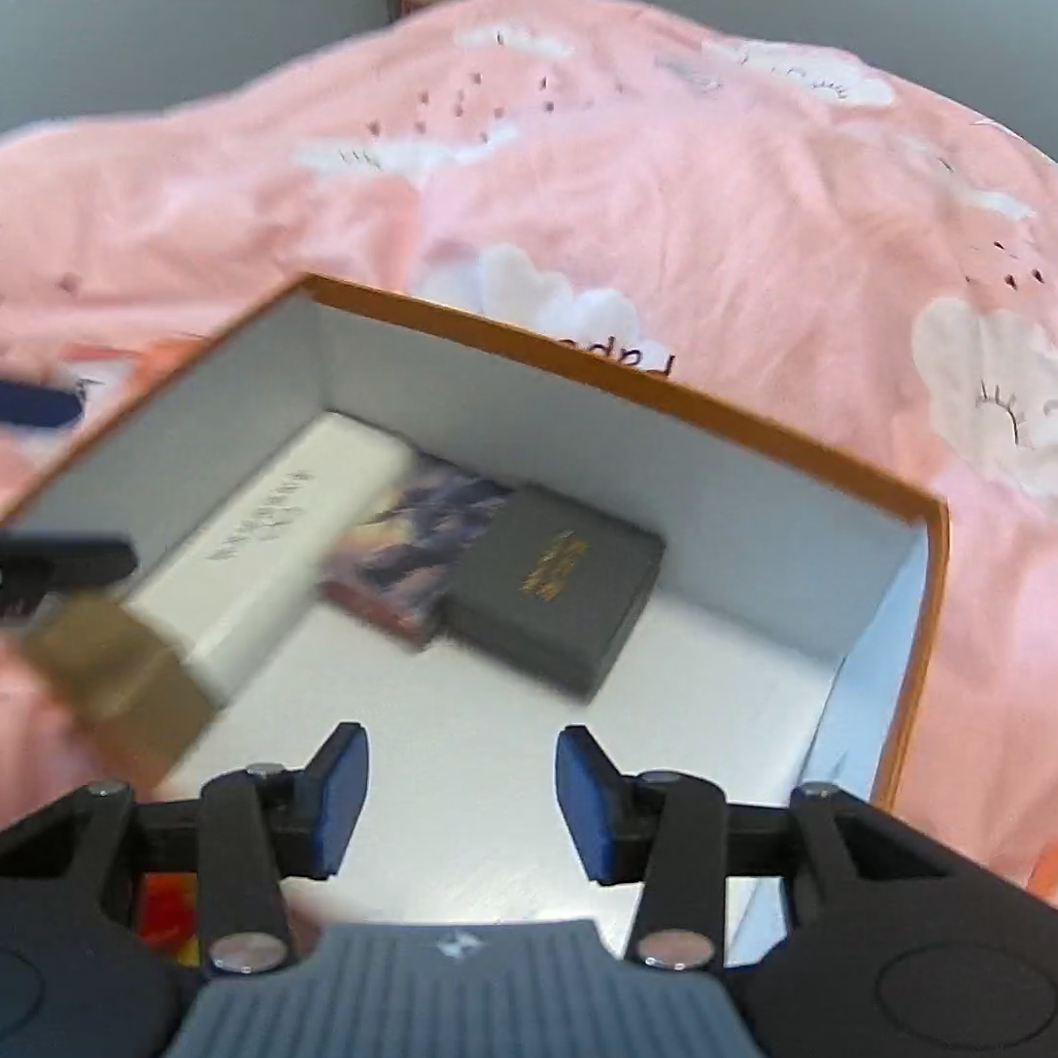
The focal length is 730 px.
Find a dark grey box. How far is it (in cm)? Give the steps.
Location: (549, 592)
Endpoints: (474, 544), (634, 624)
Size in pixels = √((634 − 474)² + (624 − 544)²) = 179 px
Real size ≈ 7.8 cm
Distance from the camera = focal length × real size / size in pixels = 730 × 7.8 / 179 = 31.8 cm
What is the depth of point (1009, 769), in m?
0.229
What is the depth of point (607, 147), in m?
0.420
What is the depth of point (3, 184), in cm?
42.1
